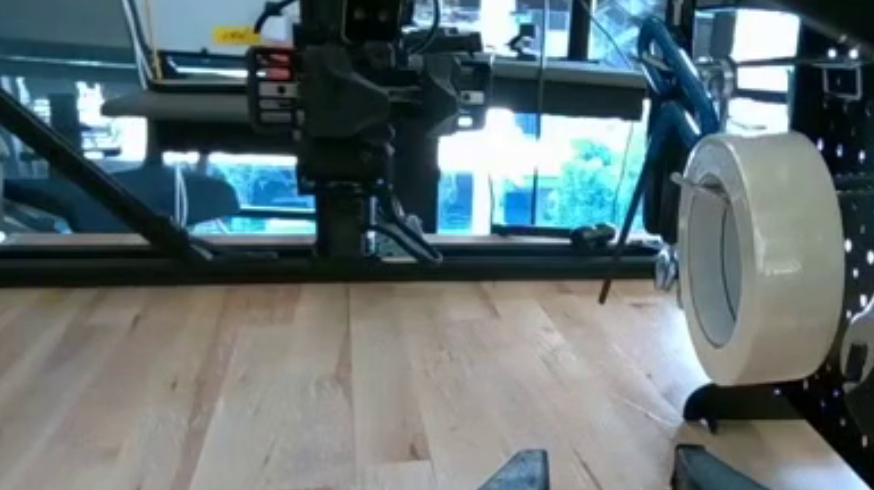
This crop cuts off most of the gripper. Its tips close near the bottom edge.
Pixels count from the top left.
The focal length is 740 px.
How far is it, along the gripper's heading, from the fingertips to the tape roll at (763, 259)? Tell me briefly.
About 7.7 inches.
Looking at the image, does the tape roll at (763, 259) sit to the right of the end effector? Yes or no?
Yes.
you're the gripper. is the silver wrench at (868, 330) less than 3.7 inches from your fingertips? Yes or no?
No.
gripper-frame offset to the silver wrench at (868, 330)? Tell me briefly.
Shift 4.5 inches right, 1.4 inches down and 6.9 inches forward.
